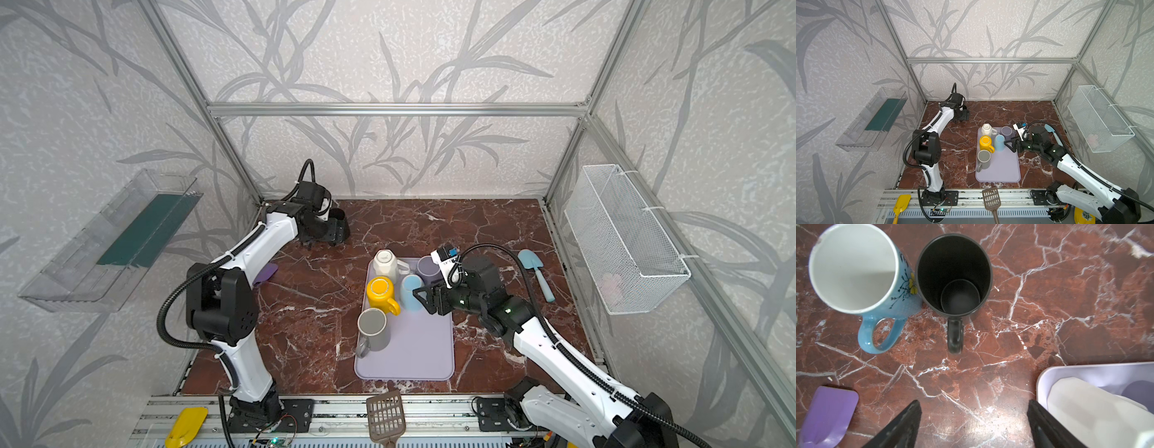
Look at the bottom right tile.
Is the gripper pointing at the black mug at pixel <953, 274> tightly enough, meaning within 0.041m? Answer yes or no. no
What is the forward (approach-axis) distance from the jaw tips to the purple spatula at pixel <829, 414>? approximately 0.069m
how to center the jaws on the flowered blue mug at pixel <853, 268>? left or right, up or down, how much left: 0.141m; up: 0.087m
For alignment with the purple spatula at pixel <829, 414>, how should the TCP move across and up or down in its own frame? left: 0.232m; down: 0.108m
